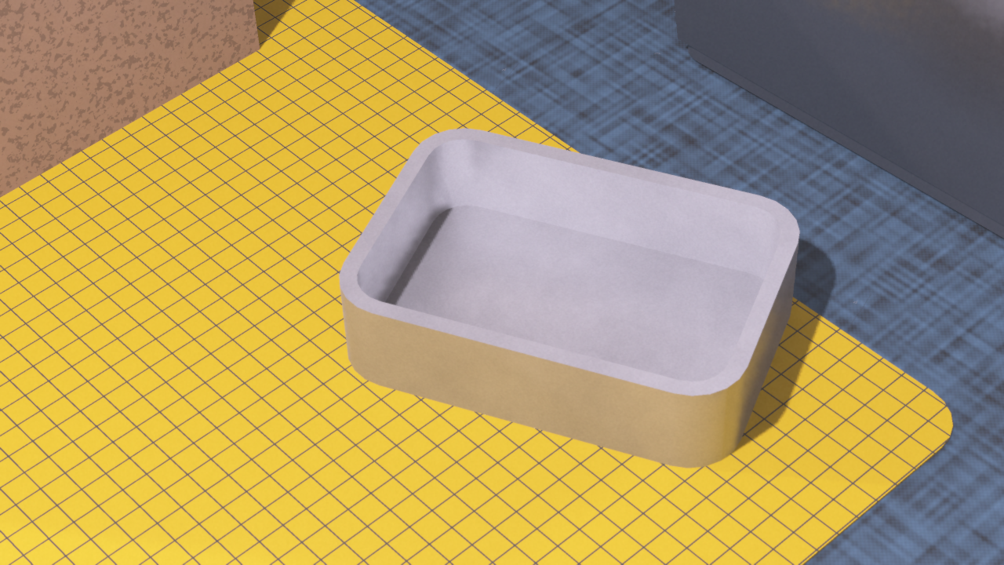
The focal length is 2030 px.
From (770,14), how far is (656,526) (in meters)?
0.204

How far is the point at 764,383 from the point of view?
2.171 feet

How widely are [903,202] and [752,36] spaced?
0.270ft

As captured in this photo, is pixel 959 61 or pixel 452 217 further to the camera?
pixel 452 217

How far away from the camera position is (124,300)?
0.696 meters

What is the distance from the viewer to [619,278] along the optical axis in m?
0.693

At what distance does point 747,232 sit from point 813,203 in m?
0.052

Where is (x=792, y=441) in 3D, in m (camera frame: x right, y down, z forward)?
(0.092, 0.050, 0.644)

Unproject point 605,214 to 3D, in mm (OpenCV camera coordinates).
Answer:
(36, -23, 700)

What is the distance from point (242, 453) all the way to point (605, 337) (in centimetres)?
12.6

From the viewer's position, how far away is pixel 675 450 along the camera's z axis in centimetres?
63.2

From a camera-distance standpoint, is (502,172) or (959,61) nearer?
(959,61)

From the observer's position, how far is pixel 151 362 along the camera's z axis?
0.676m

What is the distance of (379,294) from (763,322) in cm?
13.2

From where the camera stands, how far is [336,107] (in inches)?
30.17

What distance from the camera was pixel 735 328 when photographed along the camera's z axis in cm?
67.5

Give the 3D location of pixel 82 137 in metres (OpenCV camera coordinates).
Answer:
(-0.155, -0.054, 0.749)

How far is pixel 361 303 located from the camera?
0.645 m

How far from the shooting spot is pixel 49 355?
679mm

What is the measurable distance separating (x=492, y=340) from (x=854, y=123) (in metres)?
0.178
